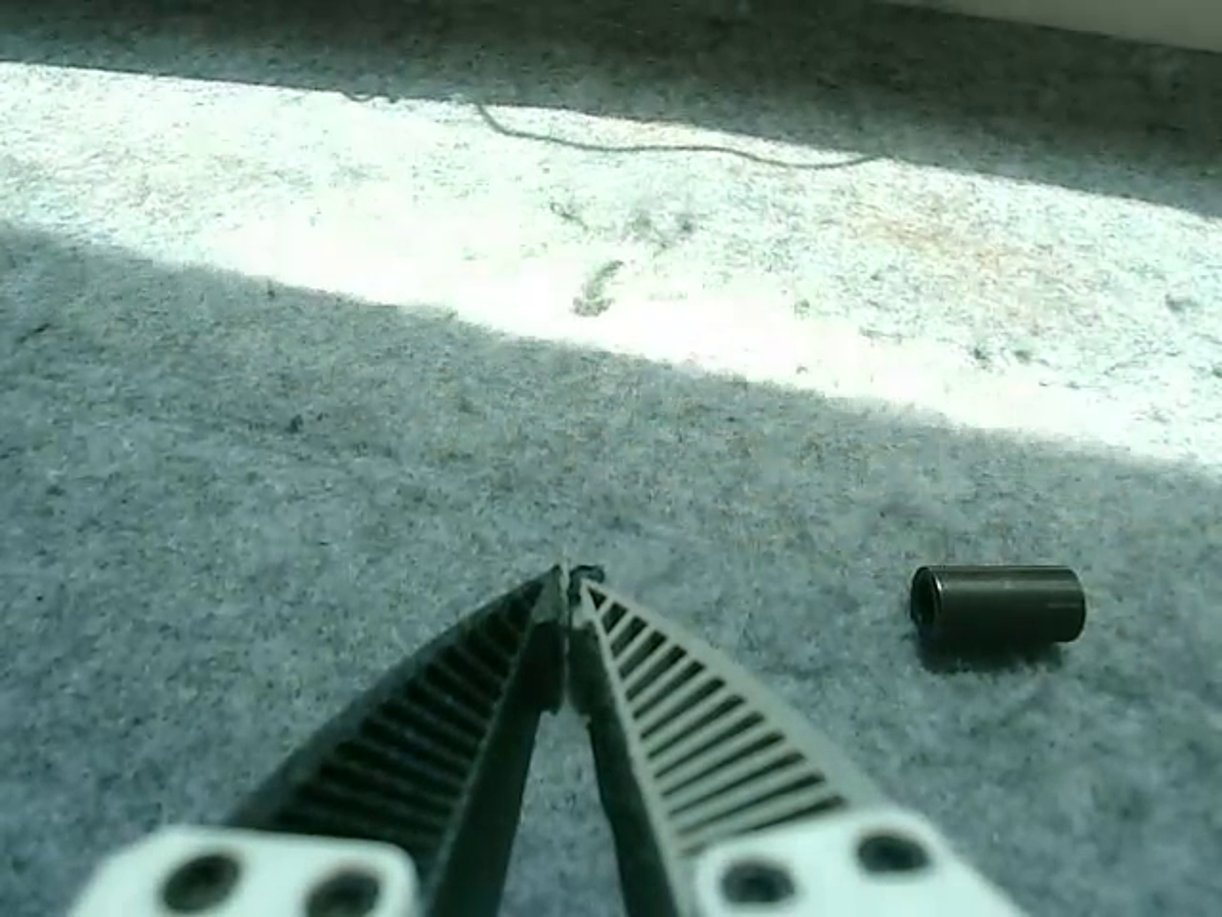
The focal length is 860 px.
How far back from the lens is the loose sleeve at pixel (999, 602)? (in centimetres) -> about 20 centimetres
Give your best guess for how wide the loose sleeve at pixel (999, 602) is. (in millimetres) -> about 19 millimetres
